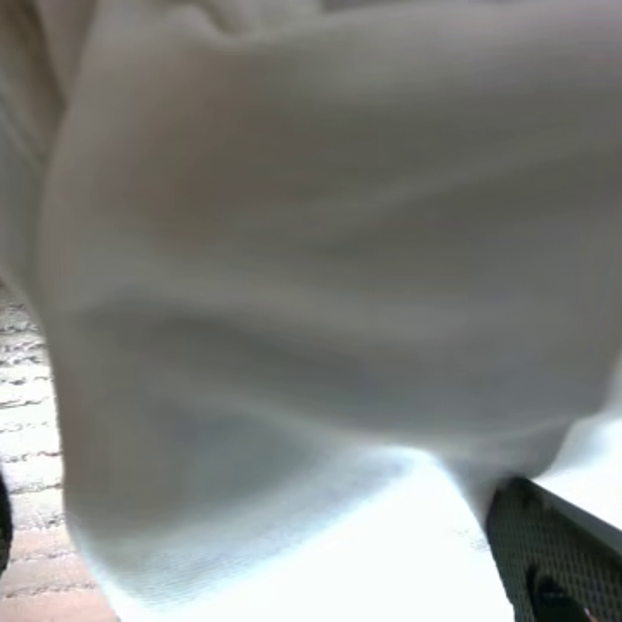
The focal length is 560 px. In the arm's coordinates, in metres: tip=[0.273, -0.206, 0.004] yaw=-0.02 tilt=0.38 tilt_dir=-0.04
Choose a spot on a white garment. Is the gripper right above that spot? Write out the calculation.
White garment: at (387, 234)
Going straight down, the gripper lands at: (246, 510)
Error right in the picture: about 0.019 m
Error up in the picture: about 0.047 m
Picture right, in the arm's axes = (cos(yaw), sin(yaw)) = (cos(-0.02), sin(-0.02)) = (1.000, -0.020)
Picture up, in the arm's axes = (-sin(yaw), cos(yaw)) = (0.020, 1.000)
Move = error right * picture right + error up * picture up = 0.019 * (1.000, -0.020) + 0.047 * (0.020, 1.000) = (0.020, 0.047) m
New position = tip + move = (0.273, -0.206) + (0.020, 0.047) = (0.293, -0.159) m
Length of the move = sqrt(0.020^2 + 0.047^2) = 0.051 m
Lined up (within 0.02 m)? 0.051 >= 0.02, so no
